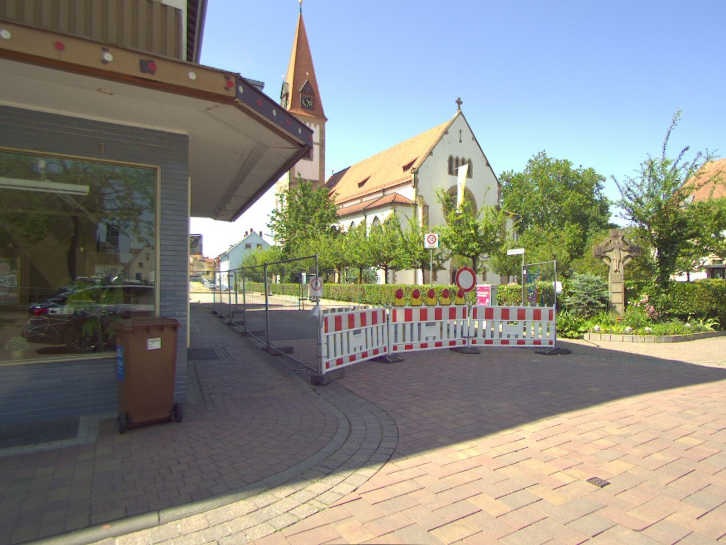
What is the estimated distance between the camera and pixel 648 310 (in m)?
13.0

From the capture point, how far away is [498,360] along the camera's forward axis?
27.7ft

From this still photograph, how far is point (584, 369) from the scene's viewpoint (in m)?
7.64

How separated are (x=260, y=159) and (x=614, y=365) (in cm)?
710

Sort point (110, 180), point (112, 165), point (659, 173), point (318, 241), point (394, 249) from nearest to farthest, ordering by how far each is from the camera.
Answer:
point (112, 165), point (110, 180), point (659, 173), point (394, 249), point (318, 241)

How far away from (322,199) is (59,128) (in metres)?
41.4

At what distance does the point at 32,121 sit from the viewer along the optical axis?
4.74 m

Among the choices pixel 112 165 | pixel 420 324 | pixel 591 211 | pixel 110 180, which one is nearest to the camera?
pixel 112 165

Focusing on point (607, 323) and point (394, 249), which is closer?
point (607, 323)

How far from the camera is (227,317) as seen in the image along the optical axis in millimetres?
16861

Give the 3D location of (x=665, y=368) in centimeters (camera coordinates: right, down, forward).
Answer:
(541, 165, 779)

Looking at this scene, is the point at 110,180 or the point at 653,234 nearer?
the point at 110,180

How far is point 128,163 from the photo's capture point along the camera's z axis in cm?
511

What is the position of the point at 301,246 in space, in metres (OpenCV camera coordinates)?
(-5.66, -2.26, 41.53)

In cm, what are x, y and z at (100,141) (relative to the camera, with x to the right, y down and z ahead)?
(-290, -140, 506)

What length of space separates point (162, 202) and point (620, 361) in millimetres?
8548

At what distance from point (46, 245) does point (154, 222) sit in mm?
16907

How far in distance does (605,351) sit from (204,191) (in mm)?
9378

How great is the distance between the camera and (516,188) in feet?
212

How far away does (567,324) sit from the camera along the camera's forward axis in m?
12.3

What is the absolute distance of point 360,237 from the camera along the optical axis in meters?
25.0

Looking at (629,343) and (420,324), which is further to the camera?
(420,324)

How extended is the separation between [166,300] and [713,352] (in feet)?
35.6
